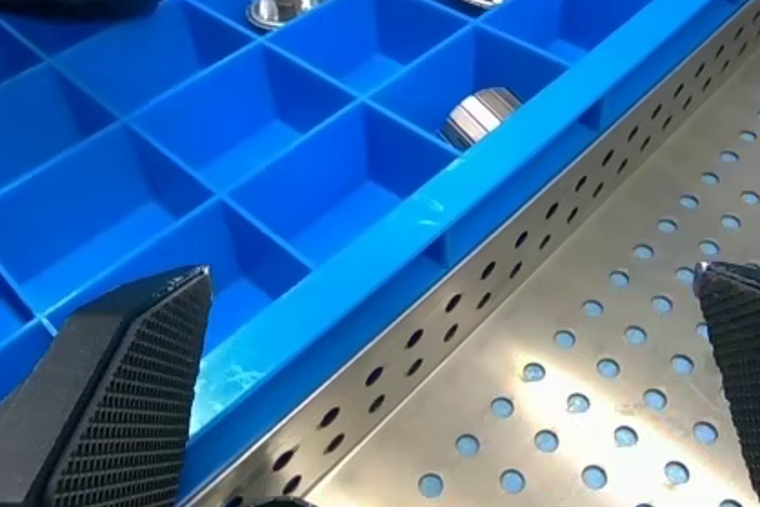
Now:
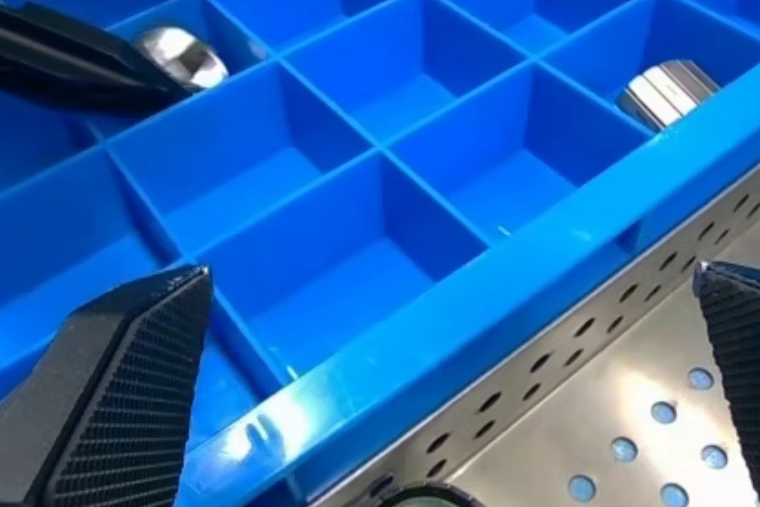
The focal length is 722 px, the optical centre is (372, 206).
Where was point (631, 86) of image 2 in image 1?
[452, 115]
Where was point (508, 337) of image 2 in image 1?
[330, 354]
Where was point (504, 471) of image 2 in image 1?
[363, 479]
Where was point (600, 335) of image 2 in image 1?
[438, 344]
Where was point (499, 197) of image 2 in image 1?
[348, 226]
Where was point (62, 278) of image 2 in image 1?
out of view
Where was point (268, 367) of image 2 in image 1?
hidden
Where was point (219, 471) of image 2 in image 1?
out of view
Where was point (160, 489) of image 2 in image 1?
on the gripper
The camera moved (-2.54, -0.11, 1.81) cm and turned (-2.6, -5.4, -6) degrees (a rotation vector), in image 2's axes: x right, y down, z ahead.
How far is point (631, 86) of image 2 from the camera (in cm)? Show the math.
Match in image 1: (452, 115)
Lens distortion: small
Without the rotation = (452, 115) rotated by (2.6, 5.4, 6) degrees = (534, 93)
Shift in x = 534 − 631 = -97 px
Pixels from centre = 534 − 372 = 162 px
Depth = (focal length × move right − pixels from centre × move ahead) / shift = (722 × (-2.54) − 162 × 1.81) / (-97) = (-1833.88 − 293.22) / (-97) = -2127.1 / (-97) = 21.9 cm
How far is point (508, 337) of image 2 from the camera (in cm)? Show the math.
Match in image 1: (330, 354)
Lens distortion: small
Without the rotation = (330, 354) rotated by (2.6, 5.4, 6) degrees = (385, 318)
Shift in x = 385 − 508 = -123 px
Pixels from centre = 385 − 372 = 13 px
Depth = (focal length × move right − pixels from centre × move ahead) / shift = (722 × (-2.54) − 13 × 1.81) / (-123) = (-1833.88 − 23.53) / (-123) = -1857.41 / (-123) = 15.1 cm
